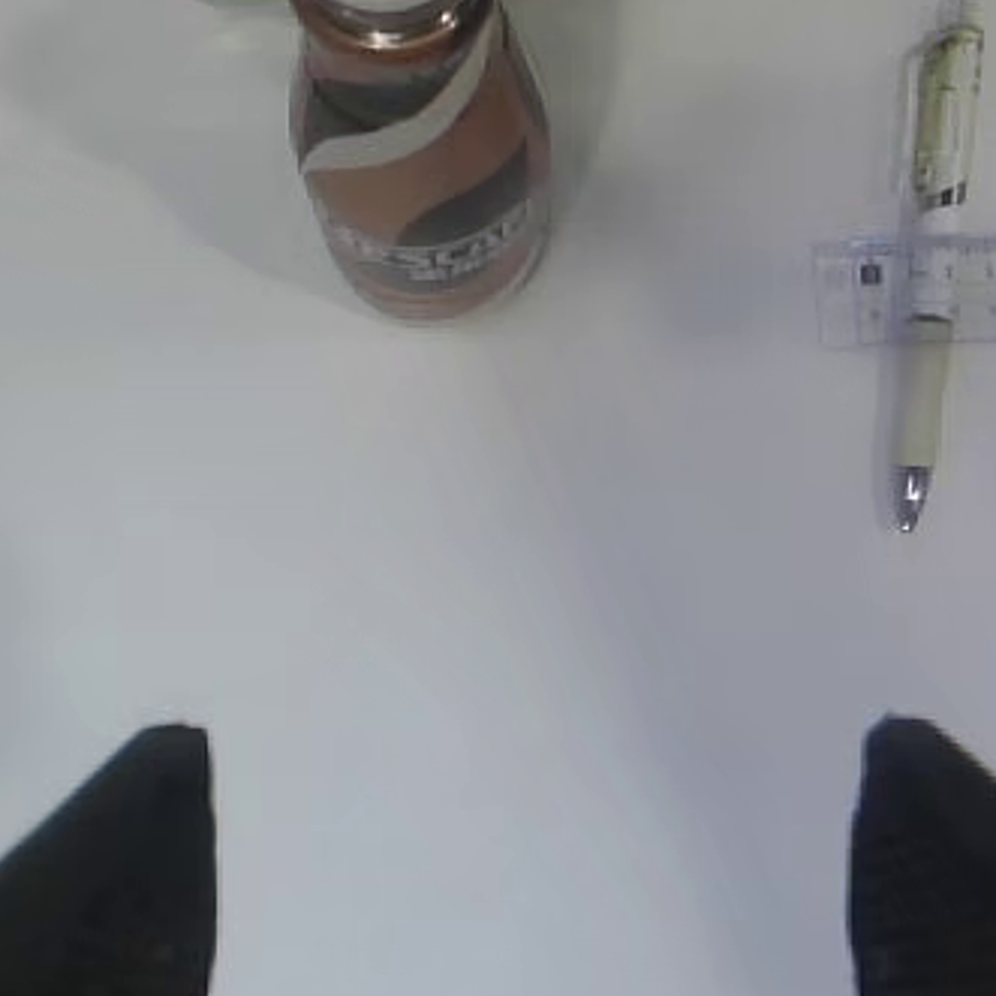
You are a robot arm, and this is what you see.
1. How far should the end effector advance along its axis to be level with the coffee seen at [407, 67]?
~166 millimeters
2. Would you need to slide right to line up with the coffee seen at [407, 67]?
no
